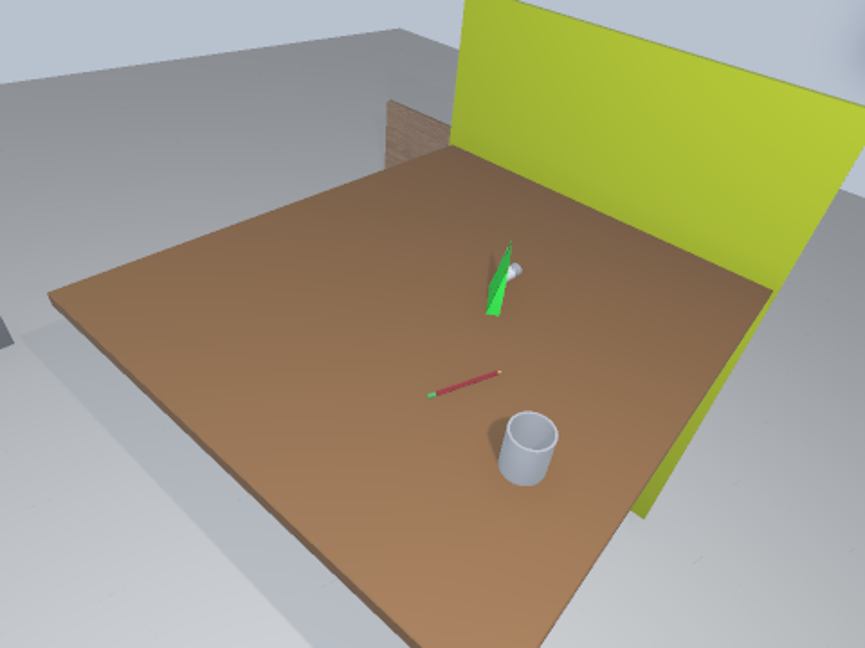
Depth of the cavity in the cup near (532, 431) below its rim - 7.1 cm
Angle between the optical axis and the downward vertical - 50 deg
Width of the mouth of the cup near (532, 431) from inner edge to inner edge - 6.2 cm
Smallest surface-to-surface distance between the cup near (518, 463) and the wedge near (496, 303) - 30.0 cm
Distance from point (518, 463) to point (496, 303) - 36.6 cm
